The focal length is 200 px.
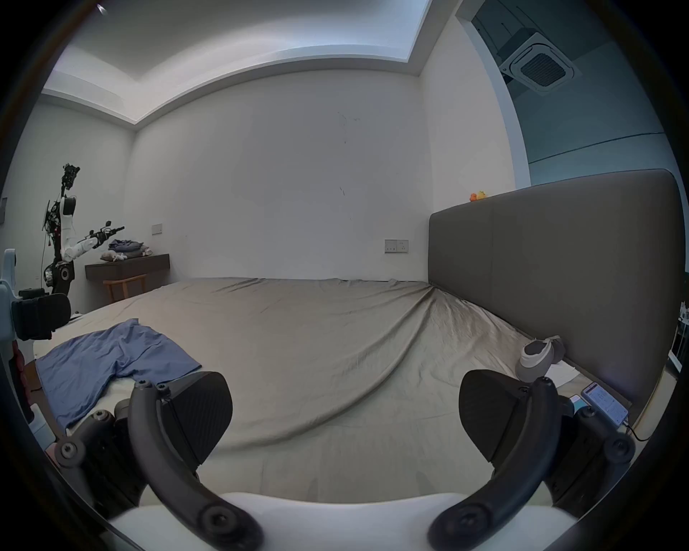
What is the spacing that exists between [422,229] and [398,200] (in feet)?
0.903

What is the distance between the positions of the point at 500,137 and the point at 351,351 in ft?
3.358

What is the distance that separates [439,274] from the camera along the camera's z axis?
121.4cm

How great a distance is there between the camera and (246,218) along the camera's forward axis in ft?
4.552

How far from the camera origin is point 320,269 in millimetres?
1457

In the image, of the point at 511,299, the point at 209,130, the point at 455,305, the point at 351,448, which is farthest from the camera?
the point at 209,130

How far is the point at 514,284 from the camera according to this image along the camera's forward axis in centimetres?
55.4

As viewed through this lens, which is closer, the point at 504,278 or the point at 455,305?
the point at 504,278

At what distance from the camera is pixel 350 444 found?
9.26 inches

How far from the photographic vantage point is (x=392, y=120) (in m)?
1.256

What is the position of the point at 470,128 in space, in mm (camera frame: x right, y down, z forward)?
(666, -783, 755)

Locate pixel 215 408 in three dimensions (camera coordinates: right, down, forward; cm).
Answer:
(-5.5, 5.6, 6.4)

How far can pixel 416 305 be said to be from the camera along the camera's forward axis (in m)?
0.860

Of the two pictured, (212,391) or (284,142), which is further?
(284,142)

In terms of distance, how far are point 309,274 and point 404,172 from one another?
1.030 m

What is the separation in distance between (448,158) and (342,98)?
3.164 ft

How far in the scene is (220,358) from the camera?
44.0 centimetres

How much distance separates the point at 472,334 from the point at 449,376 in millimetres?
261

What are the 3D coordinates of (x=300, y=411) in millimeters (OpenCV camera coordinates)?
(-77, 238, 302)

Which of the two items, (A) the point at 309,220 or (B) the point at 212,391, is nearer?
(B) the point at 212,391

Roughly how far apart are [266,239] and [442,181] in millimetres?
1315

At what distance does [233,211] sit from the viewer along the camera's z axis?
1.375m

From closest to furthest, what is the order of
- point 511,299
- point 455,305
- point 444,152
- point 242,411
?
1. point 242,411
2. point 511,299
3. point 455,305
4. point 444,152
